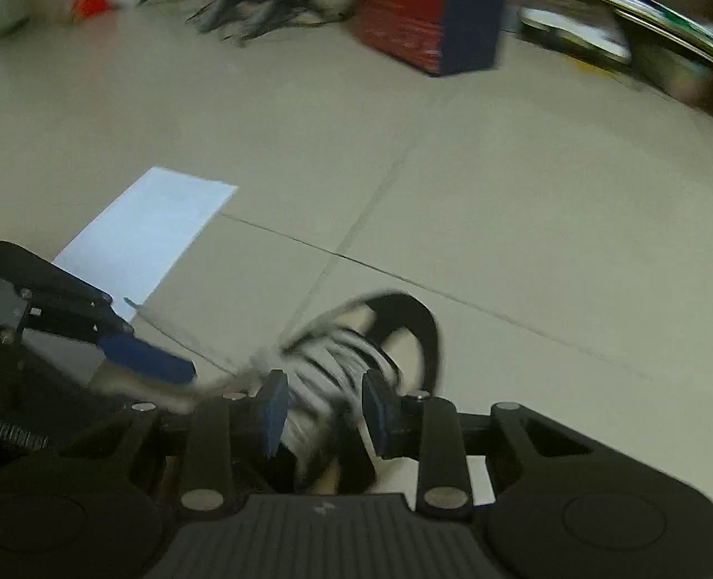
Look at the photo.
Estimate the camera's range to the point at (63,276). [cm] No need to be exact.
Approx. 17 cm.
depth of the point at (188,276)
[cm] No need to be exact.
Approx. 34 cm.
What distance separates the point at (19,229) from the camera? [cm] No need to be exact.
Approx. 37 cm.
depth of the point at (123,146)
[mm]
Approx. 477 mm.
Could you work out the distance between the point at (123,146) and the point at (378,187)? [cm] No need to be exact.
Approx. 36 cm.
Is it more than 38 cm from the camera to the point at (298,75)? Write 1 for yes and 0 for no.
1
